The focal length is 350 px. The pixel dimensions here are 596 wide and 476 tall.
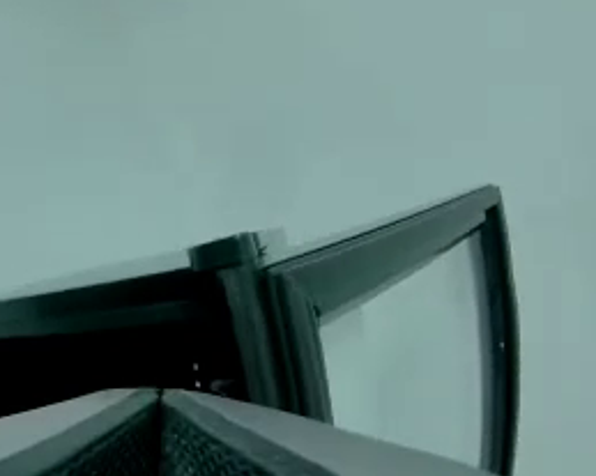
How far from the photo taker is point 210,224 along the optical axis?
0.966 m

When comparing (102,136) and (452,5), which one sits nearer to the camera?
(452,5)

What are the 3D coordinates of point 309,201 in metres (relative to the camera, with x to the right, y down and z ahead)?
(0.029, -0.088, 0.864)

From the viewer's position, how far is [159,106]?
3.146 ft

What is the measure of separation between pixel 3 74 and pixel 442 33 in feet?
3.471

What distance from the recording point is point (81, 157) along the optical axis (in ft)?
2.751

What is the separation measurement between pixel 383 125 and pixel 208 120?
45.7 centimetres

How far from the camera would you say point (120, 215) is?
0.944 meters

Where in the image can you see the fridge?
(88, 334)

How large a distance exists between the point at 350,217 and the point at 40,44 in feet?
3.262

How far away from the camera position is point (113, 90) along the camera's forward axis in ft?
3.200

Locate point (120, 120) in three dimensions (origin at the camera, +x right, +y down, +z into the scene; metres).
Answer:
(-0.549, -0.390, 0.985)

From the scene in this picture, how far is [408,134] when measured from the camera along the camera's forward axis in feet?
2.474

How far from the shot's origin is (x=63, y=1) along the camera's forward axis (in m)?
0.820

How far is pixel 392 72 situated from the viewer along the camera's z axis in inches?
29.07

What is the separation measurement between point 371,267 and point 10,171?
0.873 m

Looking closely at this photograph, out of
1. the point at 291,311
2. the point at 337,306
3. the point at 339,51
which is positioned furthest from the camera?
the point at 339,51

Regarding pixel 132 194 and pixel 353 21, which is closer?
pixel 353 21
